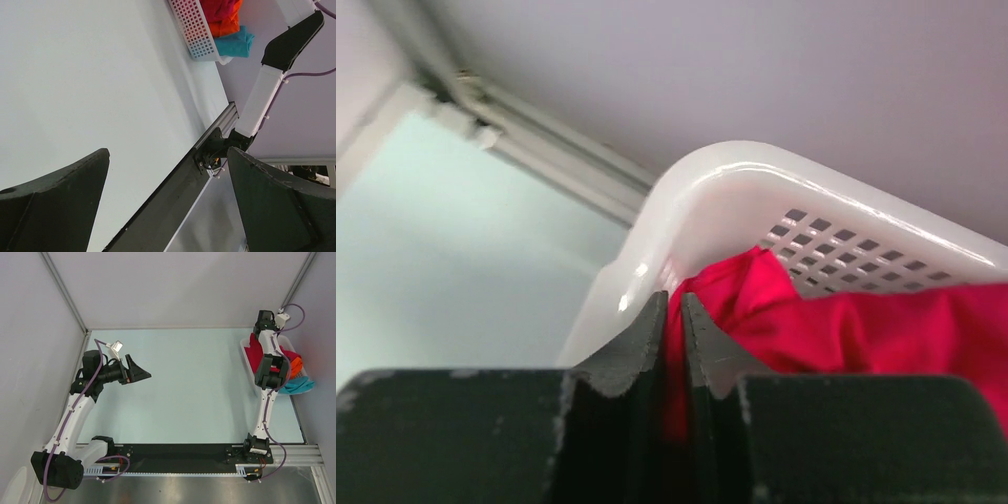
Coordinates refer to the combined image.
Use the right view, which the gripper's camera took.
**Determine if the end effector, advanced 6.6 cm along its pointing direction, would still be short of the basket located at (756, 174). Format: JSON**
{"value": false}

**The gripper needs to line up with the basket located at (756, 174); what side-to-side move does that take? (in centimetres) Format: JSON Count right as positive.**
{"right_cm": 3.1}

